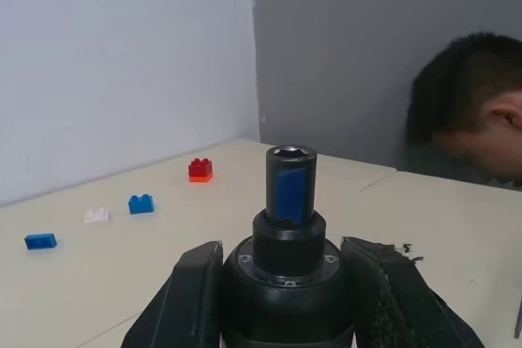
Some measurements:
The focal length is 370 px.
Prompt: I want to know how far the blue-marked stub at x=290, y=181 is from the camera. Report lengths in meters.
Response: Approximately 0.075m.

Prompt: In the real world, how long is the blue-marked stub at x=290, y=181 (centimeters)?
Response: 1.1cm.

